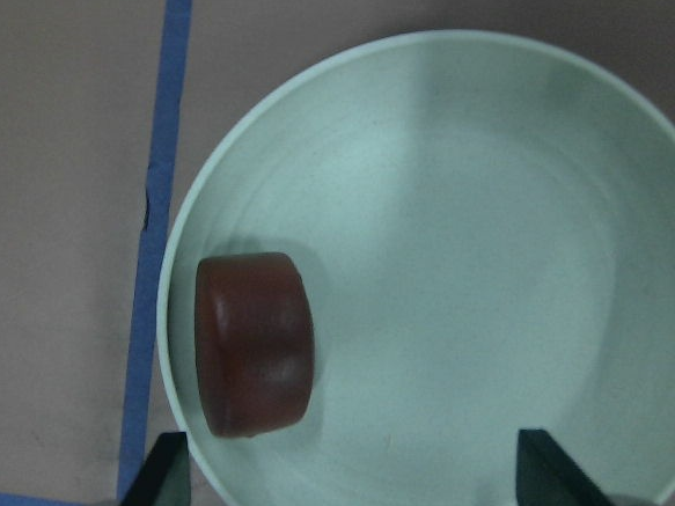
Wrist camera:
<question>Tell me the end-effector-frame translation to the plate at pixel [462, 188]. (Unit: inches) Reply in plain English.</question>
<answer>To get to the plate: 1.8 inches right, 3.0 inches up and 1.8 inches forward.</answer>
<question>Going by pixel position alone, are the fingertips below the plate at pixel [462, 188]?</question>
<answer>Yes.</answer>
